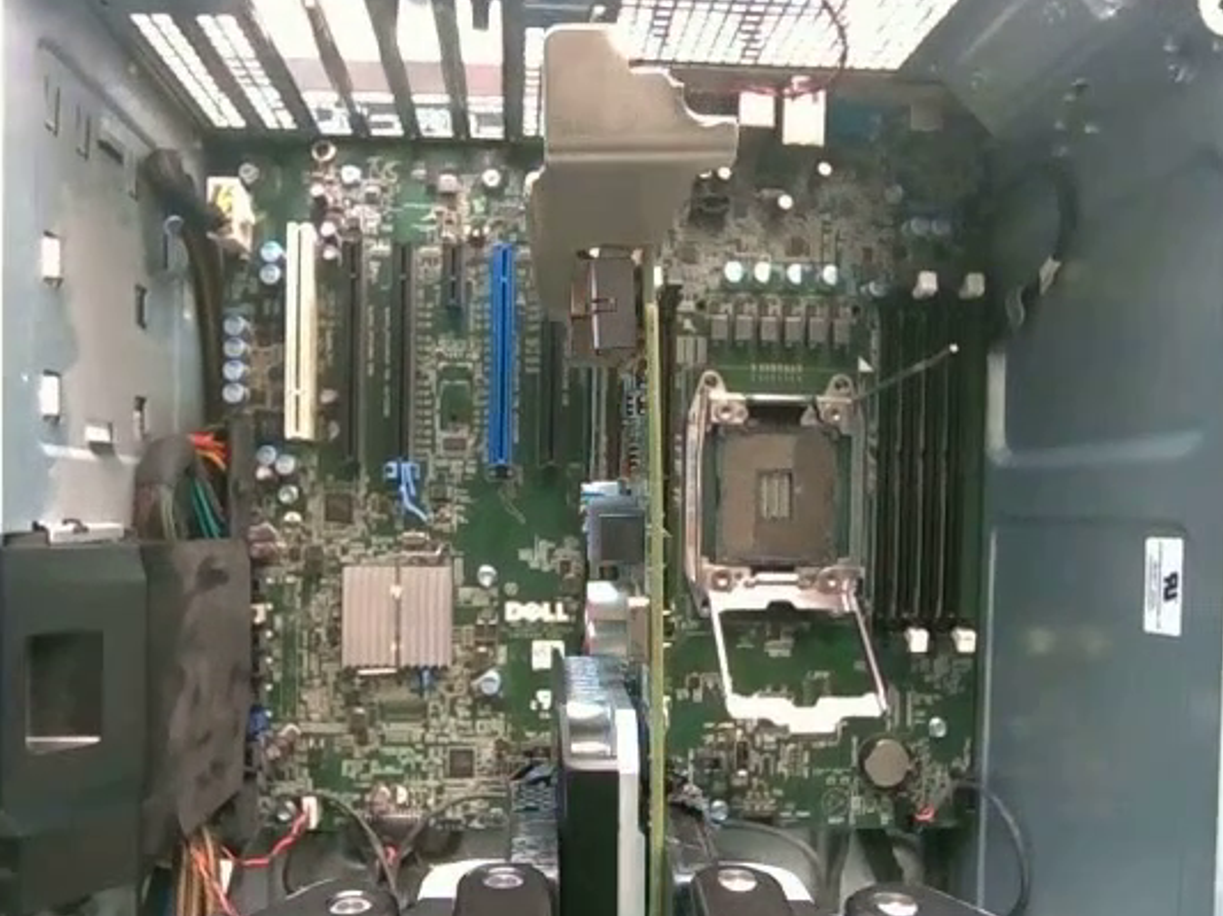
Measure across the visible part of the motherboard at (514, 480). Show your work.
Real span ≈ 30.3 cm
Edge pixels: (257, 491), (974, 463)
Apparent span = √((974 − 257)² + (491 − 463)²) = 718 px
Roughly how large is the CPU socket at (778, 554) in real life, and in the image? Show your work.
Real span ≈ 13.9 cm
Edge pixels: (767, 394), (791, 730)
Apparent span = √((791 − 767)² + (730 − 394)²) = 337 px
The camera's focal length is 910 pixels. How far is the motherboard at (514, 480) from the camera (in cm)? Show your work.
Depth = focal length × real span ÷ apparent span = 910 × 30.3 ÷ 718 = 38.4 cm
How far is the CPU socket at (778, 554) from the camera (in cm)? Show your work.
Depth = focal length × real span ÷ apparent span = 910 × 13.9 ÷ 337 = 37.5 cm
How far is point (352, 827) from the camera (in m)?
0.378
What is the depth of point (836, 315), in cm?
38.2
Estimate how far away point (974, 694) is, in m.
0.390
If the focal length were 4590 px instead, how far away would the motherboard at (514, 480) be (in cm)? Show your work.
Depth = focal length × real span ÷ apparent span = 4590 × 30.3 ÷ 718 = 193.7 cm
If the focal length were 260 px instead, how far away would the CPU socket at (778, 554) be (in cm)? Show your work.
Depth = focal length × real span ÷ apparent span = 260 × 13.9 ÷ 337 = 10.7 cm
